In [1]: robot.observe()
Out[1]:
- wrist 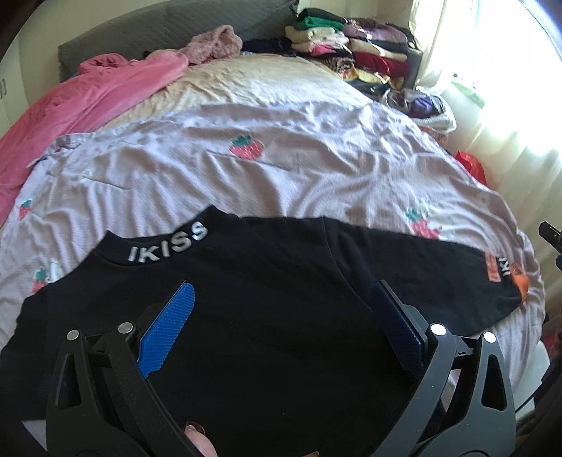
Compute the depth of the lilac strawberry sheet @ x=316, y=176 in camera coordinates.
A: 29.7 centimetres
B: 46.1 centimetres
A: 29.7 centimetres
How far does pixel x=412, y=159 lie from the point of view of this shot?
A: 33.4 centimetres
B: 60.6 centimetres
A: 33.4 centimetres
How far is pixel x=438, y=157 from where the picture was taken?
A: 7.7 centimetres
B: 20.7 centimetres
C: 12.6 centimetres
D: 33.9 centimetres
D: 33.9 centimetres
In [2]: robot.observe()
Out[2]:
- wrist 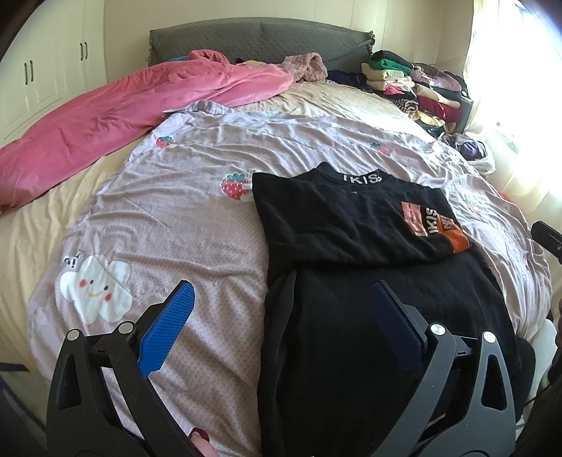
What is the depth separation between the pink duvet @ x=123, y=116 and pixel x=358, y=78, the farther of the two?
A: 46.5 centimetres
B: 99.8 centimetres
B: 99.8 centimetres
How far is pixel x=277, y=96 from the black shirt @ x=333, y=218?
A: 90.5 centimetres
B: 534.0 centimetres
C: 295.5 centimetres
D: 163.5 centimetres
A: 90.5 centimetres
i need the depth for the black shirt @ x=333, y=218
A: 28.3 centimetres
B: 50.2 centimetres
A: 28.3 centimetres
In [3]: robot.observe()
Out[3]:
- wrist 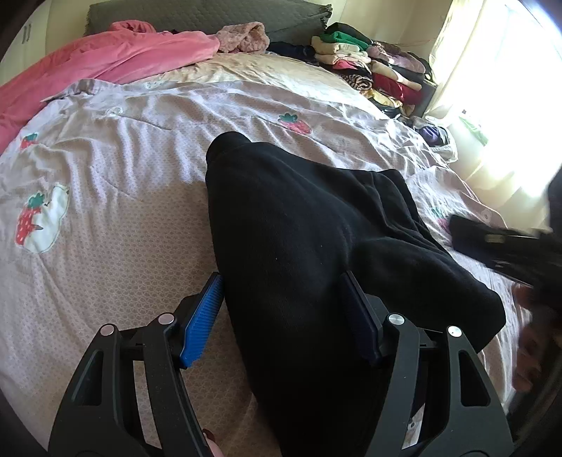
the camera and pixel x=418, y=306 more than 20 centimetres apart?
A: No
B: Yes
A: No
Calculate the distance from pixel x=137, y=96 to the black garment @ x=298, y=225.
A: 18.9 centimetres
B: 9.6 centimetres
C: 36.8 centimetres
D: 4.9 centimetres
C: 36.8 centimetres
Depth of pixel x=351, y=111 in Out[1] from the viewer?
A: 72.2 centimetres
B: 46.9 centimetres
B: 46.9 centimetres
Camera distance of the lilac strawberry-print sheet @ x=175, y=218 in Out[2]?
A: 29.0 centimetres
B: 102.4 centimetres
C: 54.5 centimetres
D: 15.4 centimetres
A: 29.0 centimetres
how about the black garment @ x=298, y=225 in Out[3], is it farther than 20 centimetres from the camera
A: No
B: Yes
A: No
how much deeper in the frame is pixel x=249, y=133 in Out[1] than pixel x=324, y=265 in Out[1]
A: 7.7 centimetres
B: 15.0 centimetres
B: 15.0 centimetres
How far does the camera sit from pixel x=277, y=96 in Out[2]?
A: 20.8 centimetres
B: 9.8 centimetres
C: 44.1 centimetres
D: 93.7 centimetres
D: 93.7 centimetres
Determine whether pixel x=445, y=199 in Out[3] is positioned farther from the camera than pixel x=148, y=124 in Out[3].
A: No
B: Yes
B: Yes
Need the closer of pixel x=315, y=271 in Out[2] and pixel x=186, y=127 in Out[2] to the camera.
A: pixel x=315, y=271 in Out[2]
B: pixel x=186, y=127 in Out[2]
A: pixel x=315, y=271 in Out[2]
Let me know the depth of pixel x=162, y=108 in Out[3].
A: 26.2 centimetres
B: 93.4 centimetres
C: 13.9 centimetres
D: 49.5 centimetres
A: 26.2 centimetres
